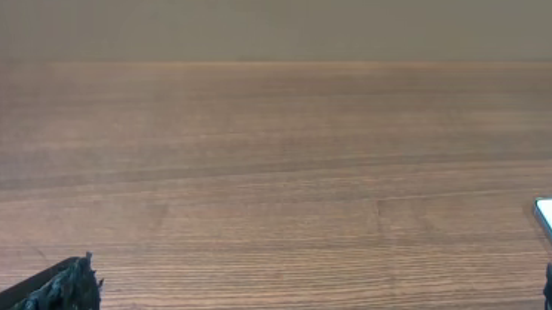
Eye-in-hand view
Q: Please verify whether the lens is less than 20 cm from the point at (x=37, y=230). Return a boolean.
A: False
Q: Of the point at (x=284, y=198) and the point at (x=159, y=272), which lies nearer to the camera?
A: The point at (x=159, y=272) is closer.
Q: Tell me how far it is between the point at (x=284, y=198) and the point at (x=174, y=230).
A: About 8.8 cm, straight-line.
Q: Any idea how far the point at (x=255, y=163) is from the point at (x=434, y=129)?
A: Straight line: 18.4 cm.
